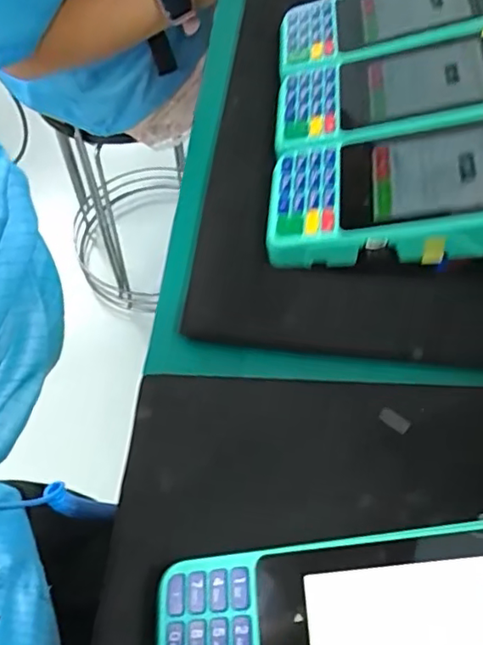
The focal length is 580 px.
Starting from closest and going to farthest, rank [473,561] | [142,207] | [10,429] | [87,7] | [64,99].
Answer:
[473,561]
[10,429]
[87,7]
[64,99]
[142,207]

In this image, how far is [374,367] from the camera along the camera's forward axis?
29.4 cm

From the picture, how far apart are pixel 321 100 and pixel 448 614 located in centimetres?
28.5

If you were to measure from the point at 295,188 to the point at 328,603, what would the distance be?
0.211 m

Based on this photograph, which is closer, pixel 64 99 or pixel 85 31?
pixel 85 31

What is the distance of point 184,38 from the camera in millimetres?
653

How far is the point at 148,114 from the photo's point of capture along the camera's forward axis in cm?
75.3

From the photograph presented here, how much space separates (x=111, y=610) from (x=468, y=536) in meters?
0.142

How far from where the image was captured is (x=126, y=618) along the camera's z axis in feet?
0.765

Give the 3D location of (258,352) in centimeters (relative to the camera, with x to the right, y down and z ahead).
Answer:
(0.9, 1.6, 30.1)

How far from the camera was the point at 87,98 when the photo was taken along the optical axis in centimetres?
70.0

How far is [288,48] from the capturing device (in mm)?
400

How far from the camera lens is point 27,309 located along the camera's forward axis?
0.222 metres

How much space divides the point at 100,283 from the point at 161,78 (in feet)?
1.795

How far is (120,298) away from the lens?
47.34 inches

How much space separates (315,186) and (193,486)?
17.1cm

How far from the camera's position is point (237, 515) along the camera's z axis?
25.6 cm

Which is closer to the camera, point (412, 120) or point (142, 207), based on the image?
point (412, 120)

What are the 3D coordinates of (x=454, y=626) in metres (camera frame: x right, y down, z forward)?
(0.068, 0.097, 0.186)

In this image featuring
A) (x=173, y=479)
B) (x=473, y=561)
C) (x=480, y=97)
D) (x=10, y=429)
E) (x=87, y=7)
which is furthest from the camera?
(x=87, y=7)

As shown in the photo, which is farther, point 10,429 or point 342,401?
point 342,401

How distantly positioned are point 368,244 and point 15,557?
0.253 m

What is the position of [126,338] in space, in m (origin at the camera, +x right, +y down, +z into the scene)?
(-0.241, 0.033, 1.228)
